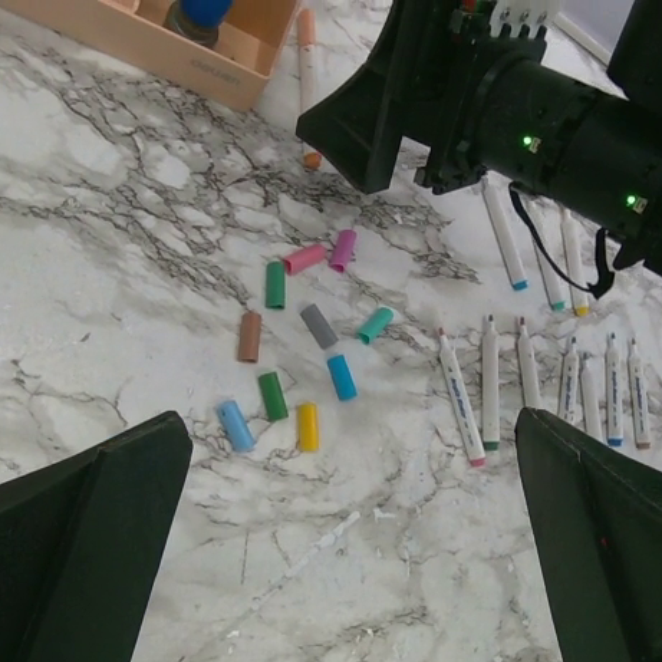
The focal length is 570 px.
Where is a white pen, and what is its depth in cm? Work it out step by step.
Pixel: (448, 358)
Endpoints: (439, 330), (479, 466)
Size in pixels = √((479 − 439)² + (466 − 330)²) = 142 px
True size ≈ 11.0 cm
Distance from the camera = focal length × true size / size in pixels = 570 × 11.0 / 142 = 44.2 cm
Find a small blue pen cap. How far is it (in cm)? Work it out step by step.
Pixel: (231, 417)
Endpoints: (224, 402), (247, 451)
Size in pixels = √((247 − 224)² + (451 − 402)²) = 54 px
True size ≈ 3.3 cm
Distance from the camera = focal length × true size / size in pixels = 570 × 3.3 / 54 = 34.8 cm
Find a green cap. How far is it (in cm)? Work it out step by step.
Pixel: (273, 395)
Endpoints: (266, 373), (279, 420)
Size in pixels = √((279 − 266)² + (420 − 373)²) = 49 px
True size ≈ 3.1 cm
Distance from the camera = focal length × true size / size in pixels = 570 × 3.1 / 49 = 36.1 cm
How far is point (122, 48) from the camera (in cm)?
33.5
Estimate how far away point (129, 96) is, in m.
0.345
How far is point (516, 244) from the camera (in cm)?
51.2
